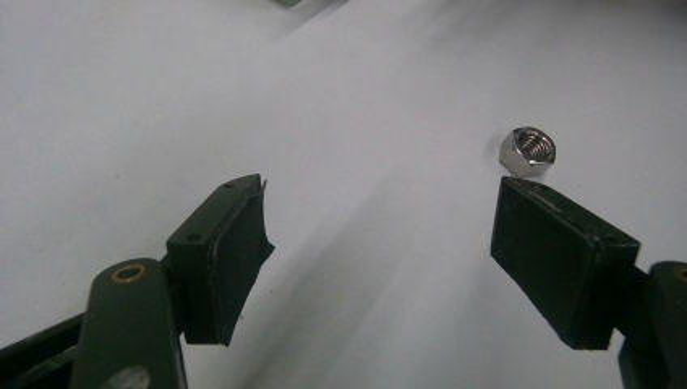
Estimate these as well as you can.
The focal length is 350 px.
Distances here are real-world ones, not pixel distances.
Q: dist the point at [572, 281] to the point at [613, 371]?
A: 3.7 inches
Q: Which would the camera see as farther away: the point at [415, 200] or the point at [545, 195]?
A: The point at [415, 200]
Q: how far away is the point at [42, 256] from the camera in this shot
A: 4.9 inches
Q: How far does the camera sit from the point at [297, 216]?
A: 5.7 inches
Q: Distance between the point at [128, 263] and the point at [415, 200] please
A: 4.5 inches
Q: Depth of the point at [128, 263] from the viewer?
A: 2.7 inches
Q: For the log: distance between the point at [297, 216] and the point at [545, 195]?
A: 3.6 inches
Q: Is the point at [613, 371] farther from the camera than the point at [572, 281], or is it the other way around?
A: The point at [613, 371]
